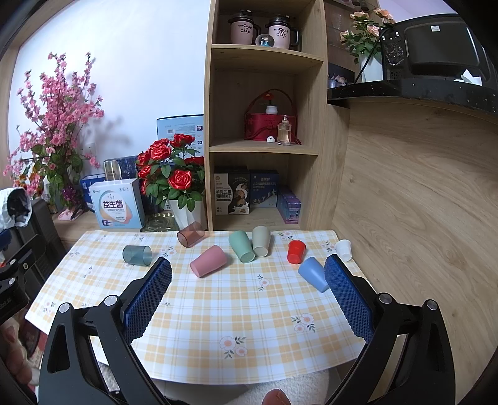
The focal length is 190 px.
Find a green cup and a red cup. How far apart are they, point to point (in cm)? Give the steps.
Green cup: at (242, 251), depth ~ 62.5 cm
Red cup: at (296, 251), depth ~ 62.9 cm
Gap across the image ~ 18.3 cm
Depth gap = 62.9 - 62.5 = 0.4 cm
Straight-line distance = sqrt(gap across the image**2 + depth gap**2) = sqrt(18.3**2 + 0.4**2) = 18.3 cm
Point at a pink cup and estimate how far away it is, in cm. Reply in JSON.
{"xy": [208, 265], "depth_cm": 56.2}
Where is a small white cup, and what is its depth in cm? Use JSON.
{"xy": [344, 249], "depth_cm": 63.0}
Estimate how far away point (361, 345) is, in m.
0.33
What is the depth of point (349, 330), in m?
0.38
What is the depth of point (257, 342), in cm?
37.6
